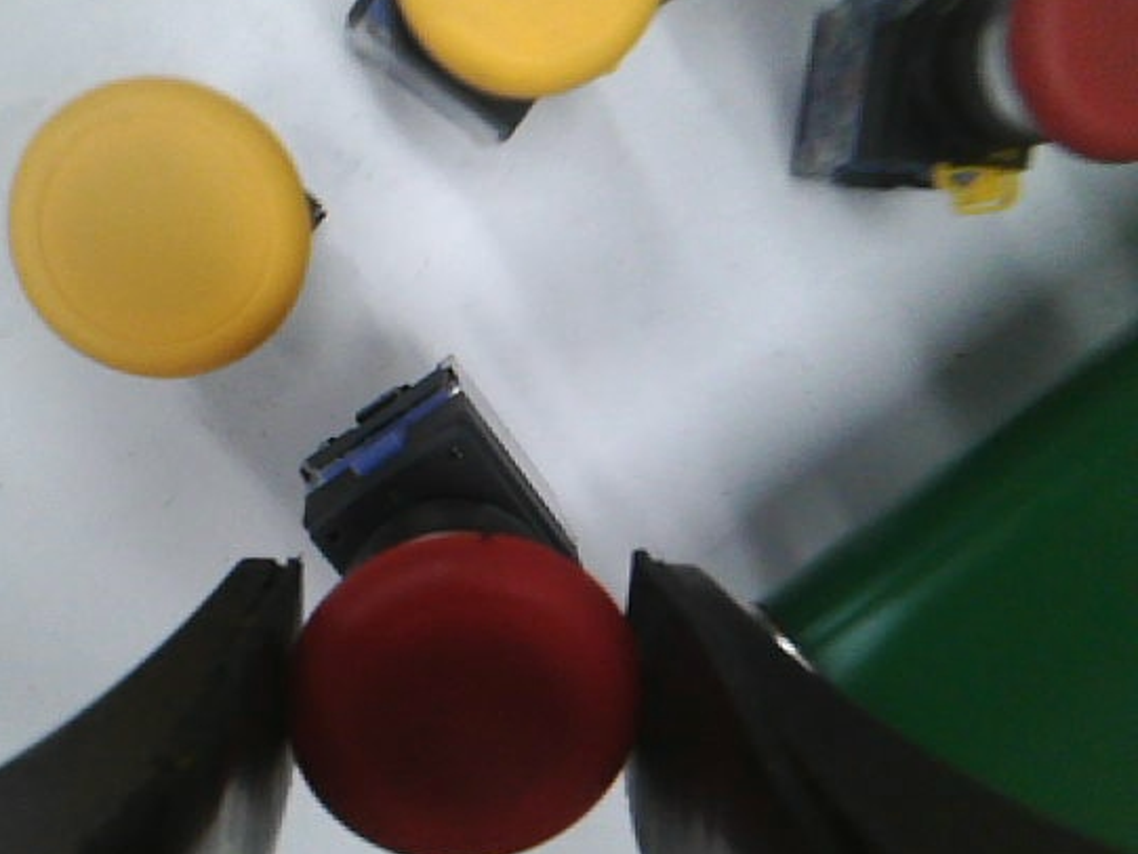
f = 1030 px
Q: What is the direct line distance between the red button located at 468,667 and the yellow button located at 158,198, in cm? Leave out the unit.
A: 7
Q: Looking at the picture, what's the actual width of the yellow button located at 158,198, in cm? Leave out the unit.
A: 4
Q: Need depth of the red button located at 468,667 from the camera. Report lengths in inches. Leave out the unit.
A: 4
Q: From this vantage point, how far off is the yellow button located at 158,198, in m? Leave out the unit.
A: 0.13
